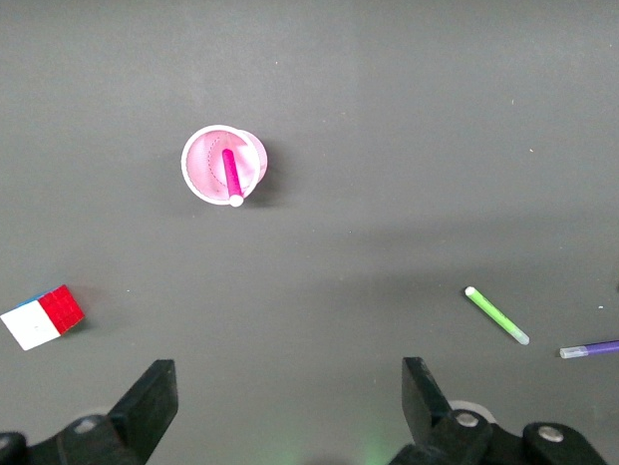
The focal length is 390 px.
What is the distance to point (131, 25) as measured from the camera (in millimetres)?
501

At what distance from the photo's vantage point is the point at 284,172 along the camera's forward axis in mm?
542

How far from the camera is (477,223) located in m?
0.555

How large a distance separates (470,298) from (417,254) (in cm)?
10.7

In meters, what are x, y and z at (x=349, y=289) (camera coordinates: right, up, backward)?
(0.060, -0.087, -0.582)

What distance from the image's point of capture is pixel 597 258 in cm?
56.5

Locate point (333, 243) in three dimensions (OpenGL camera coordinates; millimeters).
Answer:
(35, -17, -565)

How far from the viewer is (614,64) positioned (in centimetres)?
50.2

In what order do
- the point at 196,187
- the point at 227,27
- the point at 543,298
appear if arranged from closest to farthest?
the point at 196,187, the point at 227,27, the point at 543,298

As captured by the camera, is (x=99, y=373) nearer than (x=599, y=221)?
No

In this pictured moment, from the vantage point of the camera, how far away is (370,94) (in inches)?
20.30

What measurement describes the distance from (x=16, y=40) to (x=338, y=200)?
46.9cm

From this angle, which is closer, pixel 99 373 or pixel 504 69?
pixel 504 69

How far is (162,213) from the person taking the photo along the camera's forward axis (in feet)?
1.834

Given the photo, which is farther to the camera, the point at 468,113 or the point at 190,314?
the point at 190,314

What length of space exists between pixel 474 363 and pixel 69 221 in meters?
0.657

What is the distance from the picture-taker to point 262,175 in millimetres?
530

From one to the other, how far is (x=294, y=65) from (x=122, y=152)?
0.871ft

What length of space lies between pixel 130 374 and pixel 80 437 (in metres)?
0.599

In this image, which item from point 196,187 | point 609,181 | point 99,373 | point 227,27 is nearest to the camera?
point 196,187

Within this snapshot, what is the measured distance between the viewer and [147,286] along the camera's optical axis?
0.587m

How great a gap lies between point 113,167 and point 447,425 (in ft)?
1.839

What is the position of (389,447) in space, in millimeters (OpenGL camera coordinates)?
(137, -368, -649)
